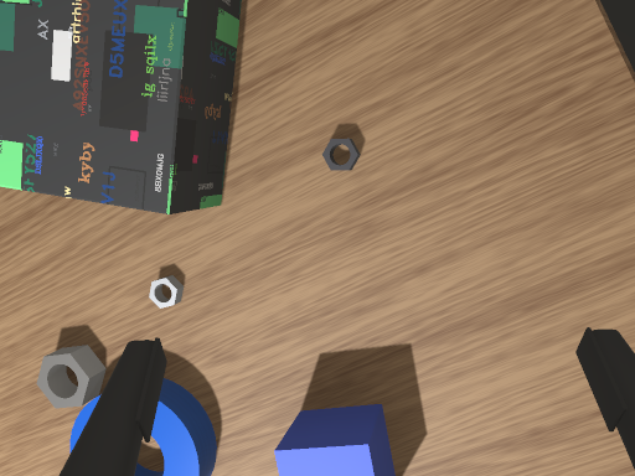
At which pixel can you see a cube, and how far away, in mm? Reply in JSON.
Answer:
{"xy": [336, 444], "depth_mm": 219}

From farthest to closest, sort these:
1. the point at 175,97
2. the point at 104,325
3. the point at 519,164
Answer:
the point at 104,325
the point at 519,164
the point at 175,97

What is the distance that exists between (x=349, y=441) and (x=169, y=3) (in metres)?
0.17

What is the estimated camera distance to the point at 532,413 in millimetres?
235

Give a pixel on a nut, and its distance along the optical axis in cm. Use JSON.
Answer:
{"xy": [330, 154], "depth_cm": 23.7}

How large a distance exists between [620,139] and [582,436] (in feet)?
0.39

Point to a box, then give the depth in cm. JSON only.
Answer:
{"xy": [118, 99], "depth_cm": 20.9}

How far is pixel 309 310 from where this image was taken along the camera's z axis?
9.96 inches

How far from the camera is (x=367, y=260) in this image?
0.24m

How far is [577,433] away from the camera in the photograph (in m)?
0.23

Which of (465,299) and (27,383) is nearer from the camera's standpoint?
(465,299)

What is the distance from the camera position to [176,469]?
25.8 cm

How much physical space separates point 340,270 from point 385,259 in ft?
0.07

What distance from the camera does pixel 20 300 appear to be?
29.0cm

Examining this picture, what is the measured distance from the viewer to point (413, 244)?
0.24 metres

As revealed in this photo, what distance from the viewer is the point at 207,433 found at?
0.874 ft

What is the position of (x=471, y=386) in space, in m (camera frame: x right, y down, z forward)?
(0.064, 0.061, 0.240)

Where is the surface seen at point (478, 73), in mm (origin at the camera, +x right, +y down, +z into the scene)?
(62, -63, 224)

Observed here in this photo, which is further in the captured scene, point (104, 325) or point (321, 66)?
point (104, 325)

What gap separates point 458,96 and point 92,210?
0.567ft
